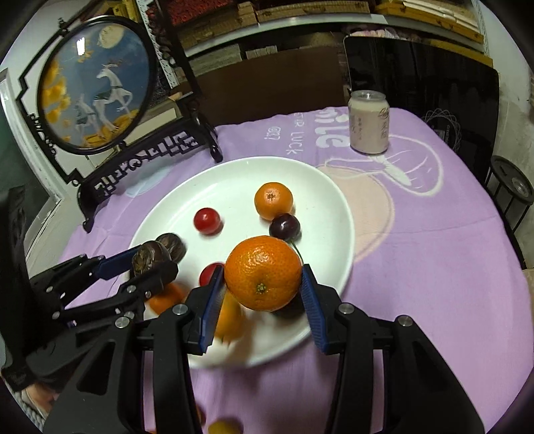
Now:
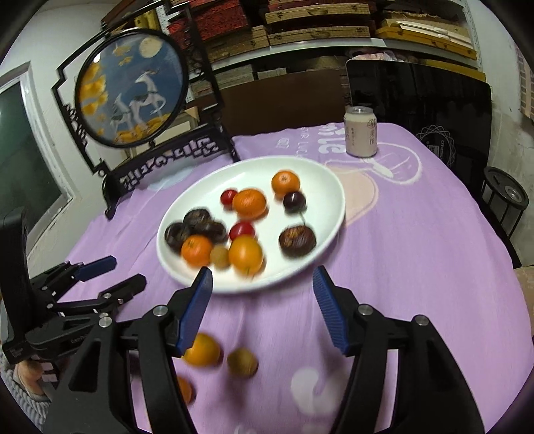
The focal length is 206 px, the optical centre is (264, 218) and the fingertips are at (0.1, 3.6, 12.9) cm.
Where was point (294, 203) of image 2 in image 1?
[284, 232]
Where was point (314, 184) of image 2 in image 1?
[311, 196]
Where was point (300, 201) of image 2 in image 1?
[292, 229]
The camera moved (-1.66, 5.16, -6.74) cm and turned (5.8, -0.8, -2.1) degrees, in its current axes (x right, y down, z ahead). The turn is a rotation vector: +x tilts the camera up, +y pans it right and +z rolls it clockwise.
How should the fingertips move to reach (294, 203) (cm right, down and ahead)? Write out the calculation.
In image 1: (284, 232)
Lens distortion: small
With the camera's turn undone = (284, 232) rotated by (-5.8, 0.8, 2.1) degrees = (286, 254)
Parallax in y = 254 - 203 = 51 px
Pixels from centre = 254 - 218 = 36 px
Depth = (focal length * move down - pixels from centre * move ahead) / parallax = (206 * 5.16 - 36 * (-6.74)) / 51 = (1062.96 - (-242.64)) / 51 = 1305.6 / 51 = 25.6 cm
Right of the camera = (x - centre x) * depth / focal length = (294 - 264) * 25.6 / 206 = 3.7 cm
Down from the camera = (y - centre y) * depth / focal length = (203 - 218) * 25.6 / 206 = -1.9 cm
From the fingertips = (right, down, depth) - fingertips = (3.7, -1.9, 25.6) - (0.1, 3.6, 12.9) = (3.6, -5.5, 12.7) cm
Between the fingers? no
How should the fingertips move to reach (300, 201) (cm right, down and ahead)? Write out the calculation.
In image 1: (292, 229)
Lens distortion: small
With the camera's turn undone = (292, 229) rotated by (-5.8, 0.8, 2.1) degrees = (294, 251)
Parallax in y = 251 - 201 = 50 px
Pixels from centre = 251 - 218 = 33 px
Depth = (focal length * move down - pixels from centre * move ahead) / parallax = (206 * 5.16 - 33 * (-6.74)) / 50 = (1062.96 - (-222.42)) / 50 = 1285.38 / 50 = 25.7 cm
Right of the camera = (x - centre x) * depth / focal length = (300 - 264) * 25.7 / 206 = 4.5 cm
Down from the camera = (y - centre y) * depth / focal length = (201 - 218) * 25.7 / 206 = -2.1 cm
From the fingertips = (right, down, depth) - fingertips = (4.5, -2.1, 25.7) - (0.1, 3.6, 12.9) = (4.4, -5.7, 12.8) cm
Between the fingers? no
